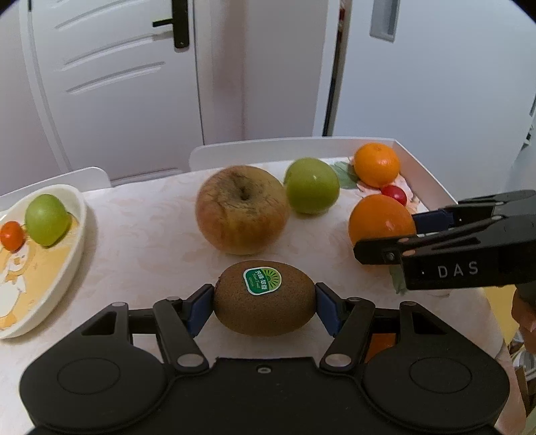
[request] Which direction, right or left, would a robot push the kiwi to get it to the small red fruit located at (391, 189)?
[a] right
[b] left
[reply] a
[request] Does the width of the kiwi exceed 4 inches?
[a] No
[b] Yes
[reply] a
[request] Which way, up or down in the image, would the kiwi have to slide to end up at the small red fruit located at (391, 189)?
[a] up
[b] down
[reply] a
[request] Starting at the green apple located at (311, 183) in the picture, would you move down or up to reach the kiwi?
[a] up
[b] down
[reply] b
[request] Depth from the camera, the kiwi as reference: is the small red fruit located at (391, 189) farther or closer?
[a] closer
[b] farther
[reply] b
